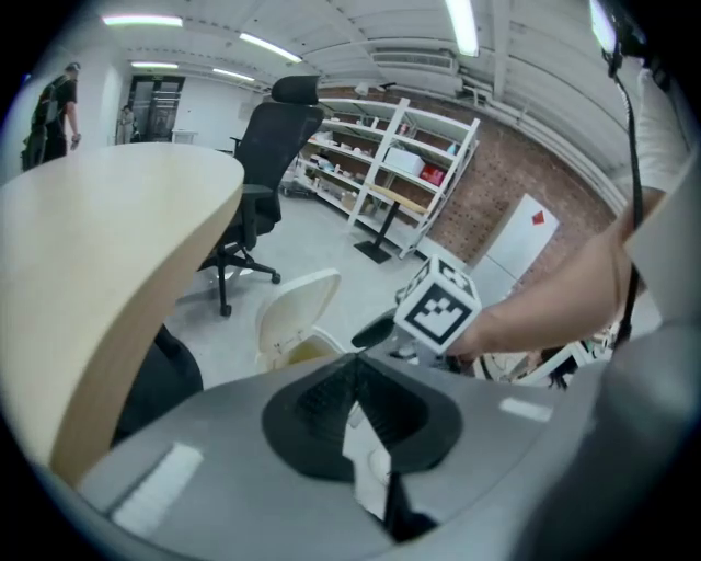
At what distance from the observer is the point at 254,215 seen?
54.0cm

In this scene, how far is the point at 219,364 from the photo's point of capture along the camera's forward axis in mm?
515

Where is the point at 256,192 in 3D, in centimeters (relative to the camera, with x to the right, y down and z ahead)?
(-31.0, -28.0, 46.9)

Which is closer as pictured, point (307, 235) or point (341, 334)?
point (341, 334)

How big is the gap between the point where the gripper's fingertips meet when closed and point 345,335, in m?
0.826

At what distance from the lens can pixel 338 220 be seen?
2.299 meters

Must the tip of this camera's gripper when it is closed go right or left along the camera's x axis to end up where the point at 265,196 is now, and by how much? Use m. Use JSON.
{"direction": "left", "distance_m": 0.308}

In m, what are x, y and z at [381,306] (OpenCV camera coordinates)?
(0.236, 0.226, 1.200)

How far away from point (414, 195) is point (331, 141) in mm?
1614

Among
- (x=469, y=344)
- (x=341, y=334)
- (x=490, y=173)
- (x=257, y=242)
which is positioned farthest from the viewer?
(x=490, y=173)

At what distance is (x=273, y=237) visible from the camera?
1.351 m

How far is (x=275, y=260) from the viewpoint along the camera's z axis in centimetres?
114.0

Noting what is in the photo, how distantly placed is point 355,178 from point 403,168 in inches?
30.25

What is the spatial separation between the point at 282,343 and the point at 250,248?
46.6 centimetres

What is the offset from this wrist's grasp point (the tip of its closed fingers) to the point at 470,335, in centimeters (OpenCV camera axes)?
(13.6, 1.8, 5.4)

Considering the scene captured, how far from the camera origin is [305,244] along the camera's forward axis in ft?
4.763

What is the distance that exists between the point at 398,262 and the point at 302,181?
248.4cm

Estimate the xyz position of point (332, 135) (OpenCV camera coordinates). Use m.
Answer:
(-0.335, -2.671, 2.537)

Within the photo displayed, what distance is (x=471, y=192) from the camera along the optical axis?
1803 mm

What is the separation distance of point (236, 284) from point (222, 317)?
23.3cm

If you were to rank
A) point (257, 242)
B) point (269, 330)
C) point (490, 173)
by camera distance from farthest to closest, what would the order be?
point (490, 173) > point (257, 242) > point (269, 330)

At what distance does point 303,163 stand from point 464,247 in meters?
3.435

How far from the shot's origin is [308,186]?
2.707 meters

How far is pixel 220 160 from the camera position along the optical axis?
20.2 centimetres

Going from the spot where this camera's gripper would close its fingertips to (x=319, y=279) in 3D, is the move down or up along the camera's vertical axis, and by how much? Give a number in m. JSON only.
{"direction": "up", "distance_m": 0.047}

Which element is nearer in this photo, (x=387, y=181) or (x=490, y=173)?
(x=490, y=173)

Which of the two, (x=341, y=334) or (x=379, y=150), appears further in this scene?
(x=379, y=150)
